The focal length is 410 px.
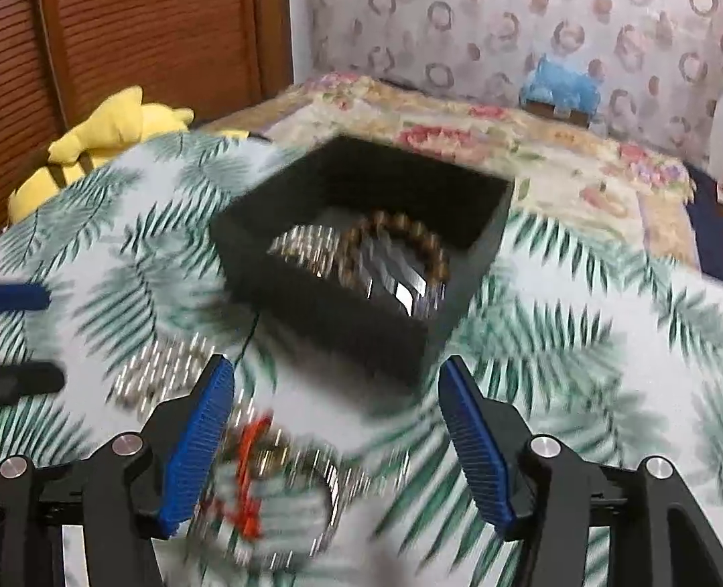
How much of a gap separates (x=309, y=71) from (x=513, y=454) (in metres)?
2.531

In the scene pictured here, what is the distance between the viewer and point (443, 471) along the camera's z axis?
0.551 ft

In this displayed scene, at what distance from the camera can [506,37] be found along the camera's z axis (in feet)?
5.254

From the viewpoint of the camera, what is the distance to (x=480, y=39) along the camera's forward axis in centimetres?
166.0

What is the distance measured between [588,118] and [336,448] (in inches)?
75.06

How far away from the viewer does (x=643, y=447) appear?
0.539 feet

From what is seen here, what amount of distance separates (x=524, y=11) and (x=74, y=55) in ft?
5.969

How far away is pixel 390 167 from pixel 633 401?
212 millimetres

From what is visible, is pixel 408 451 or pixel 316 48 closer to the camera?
pixel 408 451

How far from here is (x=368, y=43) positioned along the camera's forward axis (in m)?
1.921

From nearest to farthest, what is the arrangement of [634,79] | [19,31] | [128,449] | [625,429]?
[128,449]
[625,429]
[19,31]
[634,79]

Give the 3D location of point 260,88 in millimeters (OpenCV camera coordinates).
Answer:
(-355, -725, 1311)

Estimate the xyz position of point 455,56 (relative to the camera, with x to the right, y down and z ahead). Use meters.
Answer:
(0.486, -1.163, 1.777)

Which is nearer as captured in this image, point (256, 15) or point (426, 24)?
point (256, 15)

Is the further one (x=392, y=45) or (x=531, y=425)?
(x=392, y=45)

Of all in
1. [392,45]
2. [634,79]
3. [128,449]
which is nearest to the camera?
[128,449]

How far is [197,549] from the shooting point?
5.47 inches

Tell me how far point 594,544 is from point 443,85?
214.3cm

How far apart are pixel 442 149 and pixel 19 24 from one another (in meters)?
1.117

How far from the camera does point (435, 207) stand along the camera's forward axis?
26.8 cm

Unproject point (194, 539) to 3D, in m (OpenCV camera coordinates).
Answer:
(-0.068, 0.105, 0.142)

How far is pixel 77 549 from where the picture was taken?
127mm

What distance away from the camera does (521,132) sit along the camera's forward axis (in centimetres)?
113.2
